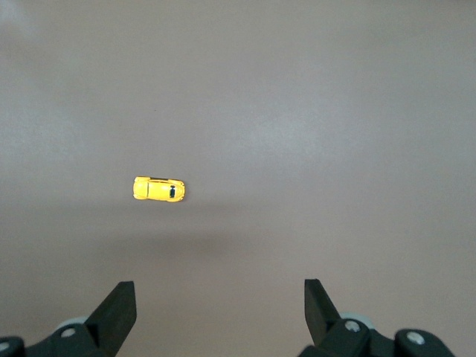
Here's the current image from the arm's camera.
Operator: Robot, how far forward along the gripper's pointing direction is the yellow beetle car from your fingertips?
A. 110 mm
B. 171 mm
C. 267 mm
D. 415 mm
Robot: D
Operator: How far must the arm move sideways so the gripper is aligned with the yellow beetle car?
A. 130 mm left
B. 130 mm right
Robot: A
